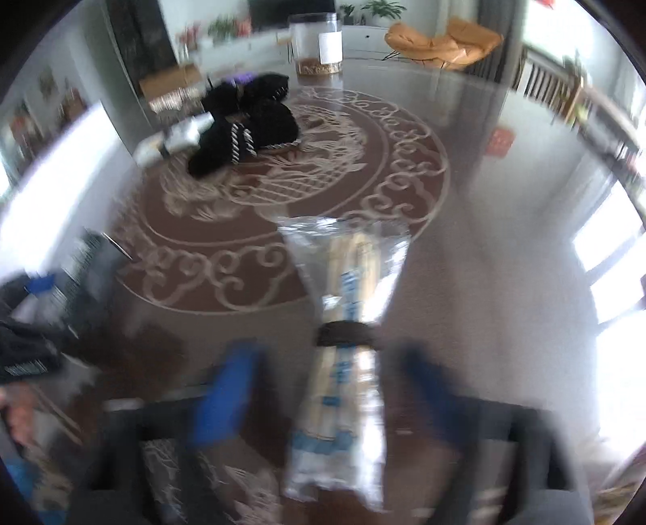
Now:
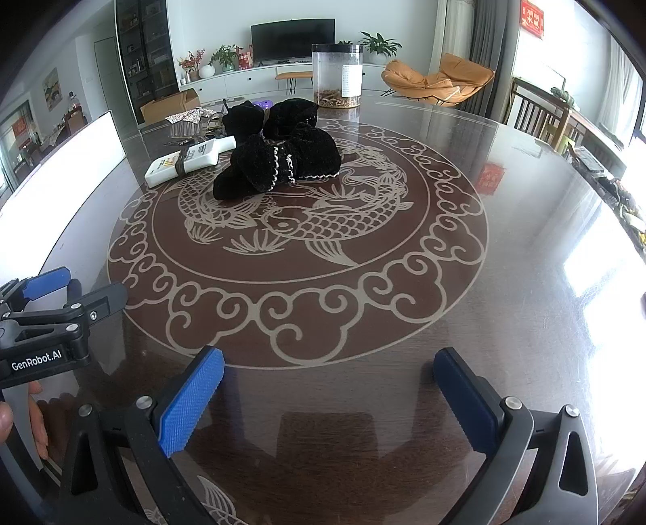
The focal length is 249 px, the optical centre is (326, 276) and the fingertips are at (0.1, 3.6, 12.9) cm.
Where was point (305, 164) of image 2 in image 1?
[263, 137]
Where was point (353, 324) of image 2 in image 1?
[285, 275]
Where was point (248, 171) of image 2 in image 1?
[210, 149]
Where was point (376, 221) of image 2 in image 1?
[322, 183]
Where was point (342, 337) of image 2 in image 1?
[274, 287]
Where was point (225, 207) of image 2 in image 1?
[196, 181]
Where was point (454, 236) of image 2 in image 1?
[404, 194]
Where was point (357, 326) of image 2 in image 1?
[287, 277]
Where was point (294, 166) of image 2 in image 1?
[253, 140]
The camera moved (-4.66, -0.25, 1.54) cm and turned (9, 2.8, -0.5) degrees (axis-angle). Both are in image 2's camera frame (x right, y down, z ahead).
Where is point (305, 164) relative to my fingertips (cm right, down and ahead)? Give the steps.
Same point in image 1: (263, 137)
Lens distortion: too large to triangulate
Estimated depth ~ 18.5 cm
Right of the camera ~ -1.7 cm
Down from the camera ~ -9.0 cm
From the fingertips = (right, down, depth) - fingertips = (-1.7, -9.0, 18.5) - (0.1, 3.6, 12.9) = (-1.8, -12.6, 5.6) cm
Would closing now pinch that exact spot? no
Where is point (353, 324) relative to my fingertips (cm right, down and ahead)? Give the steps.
Same point in image 1: (285, 275)
Lens distortion: small
With the camera's turn undone = (285, 275) rotated by (-9, -2.8, 0.5) degrees = (272, 314)
Parallax in x = 272 - 353 = -81 px
Pixels from centre = 272 - 326 = -54 px
Depth = (focal length * move right - pixels from centre * move ahead) / parallax = (249 * (-4.66) - (-54) * 1.54) / (-81) = (-1160.34 - (-83.16)) / (-81) = -1077.18 / (-81) = 13.3 cm
Right of the camera = (x - centre x) * depth / focal length = (353 - 326) * 13.3 / 249 = 1.4 cm
Down from the camera = (y - centre y) * depth / focal length = (324 - 276) * 13.3 / 249 = 2.6 cm
From the fingertips = (right, down, depth) - fingertips = (1.4, 2.6, 13.3) - (0.1, 3.6, 12.9) = (1.3, -1.0, 0.4) cm
Would closing now pinch that exact spot? maybe
